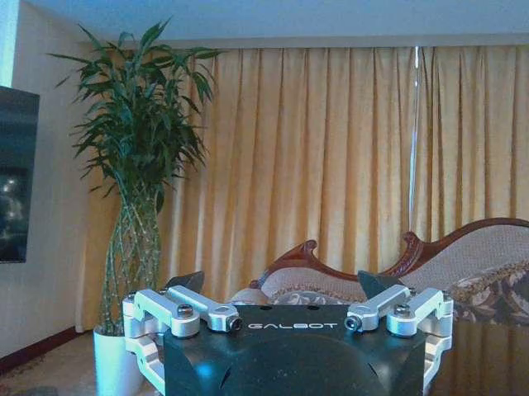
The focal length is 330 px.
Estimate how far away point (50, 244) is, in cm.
225.4
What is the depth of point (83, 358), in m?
2.152
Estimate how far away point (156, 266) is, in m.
1.959
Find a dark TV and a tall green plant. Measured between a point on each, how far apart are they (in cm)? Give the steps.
Dark TV: at (19, 106), depth ≈ 175.6 cm
Tall green plant: at (138, 135), depth ≈ 179.0 cm
Gap in the image plane ≈ 65.9 cm
Depth gap = 179.0 - 175.6 = 3.4 cm
Total distance = √(gap in the image plane² + depth gap²) = √(65.9² + 3.4²) = 66.0 cm
